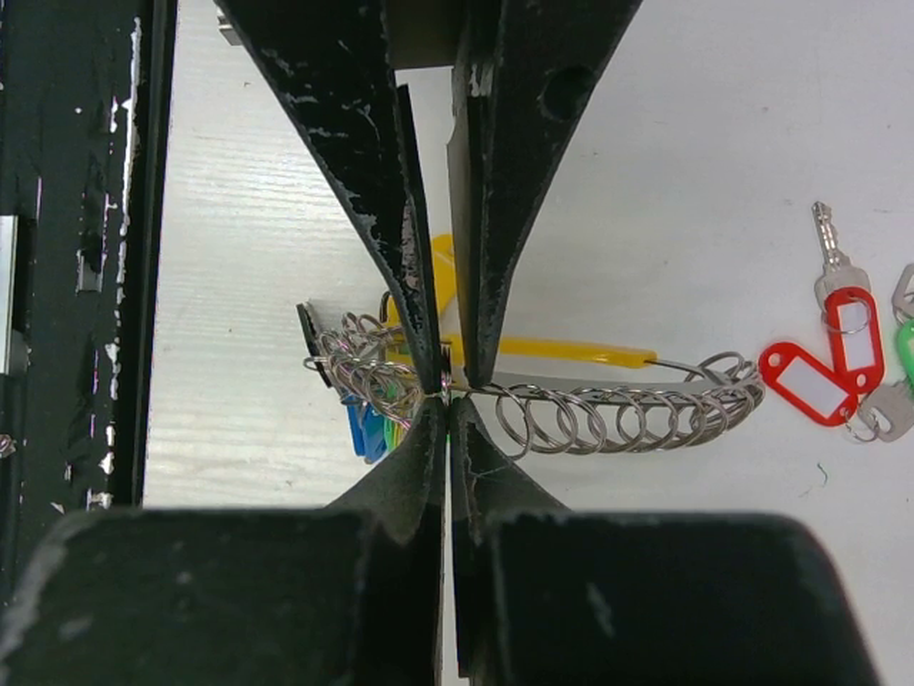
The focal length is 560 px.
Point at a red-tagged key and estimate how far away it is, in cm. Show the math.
Position in the image: (794, 375)
Opposite edges: (764, 350), (849, 416)
Apparent span = sqrt((849 - 764)^2 + (416 - 350)^2) = 108 px
Physical span ≈ 4.9 cm
Distance from the camera = focal length * physical span / apparent span = 560 * 4.9 / 108 = 25.4 cm
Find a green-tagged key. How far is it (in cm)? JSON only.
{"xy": [906, 335], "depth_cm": 24.7}
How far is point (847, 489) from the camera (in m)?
0.250
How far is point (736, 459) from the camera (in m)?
0.249
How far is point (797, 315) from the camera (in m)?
0.249
